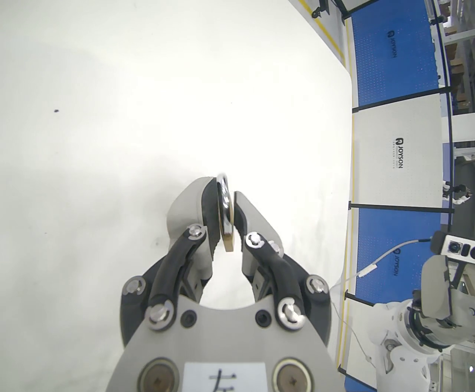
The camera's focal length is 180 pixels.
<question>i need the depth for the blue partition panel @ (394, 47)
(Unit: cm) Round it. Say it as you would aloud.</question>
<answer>Two hundred three centimetres</answer>
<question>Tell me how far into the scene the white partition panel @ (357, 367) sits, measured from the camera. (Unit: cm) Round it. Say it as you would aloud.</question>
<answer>Two hundred seventy-one centimetres</answer>
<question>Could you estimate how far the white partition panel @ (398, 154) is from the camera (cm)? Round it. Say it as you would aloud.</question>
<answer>Two hundred sixteen centimetres</answer>
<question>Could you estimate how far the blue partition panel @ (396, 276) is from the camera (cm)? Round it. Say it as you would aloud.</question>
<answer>Two hundred thirty-three centimetres</answer>
